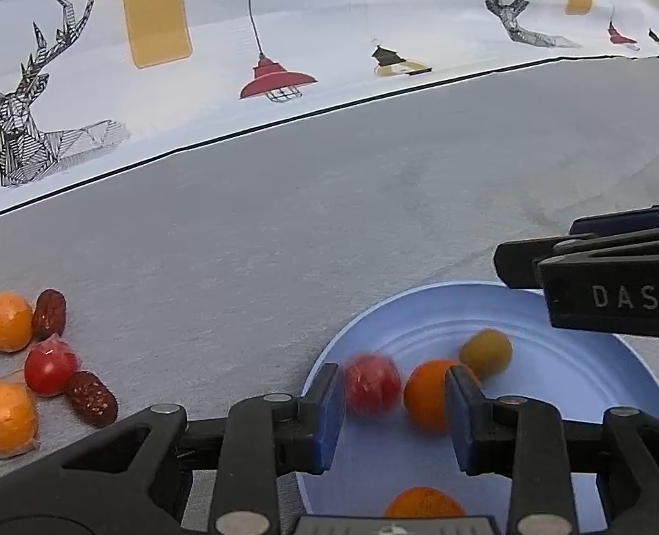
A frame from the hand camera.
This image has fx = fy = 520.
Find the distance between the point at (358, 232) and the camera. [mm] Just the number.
346
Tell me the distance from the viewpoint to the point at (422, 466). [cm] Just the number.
23.2
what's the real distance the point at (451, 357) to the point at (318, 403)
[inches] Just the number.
7.0
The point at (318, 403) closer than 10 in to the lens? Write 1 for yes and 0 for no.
1
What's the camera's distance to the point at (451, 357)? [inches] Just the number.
10.8
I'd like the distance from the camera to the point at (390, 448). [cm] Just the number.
23.9
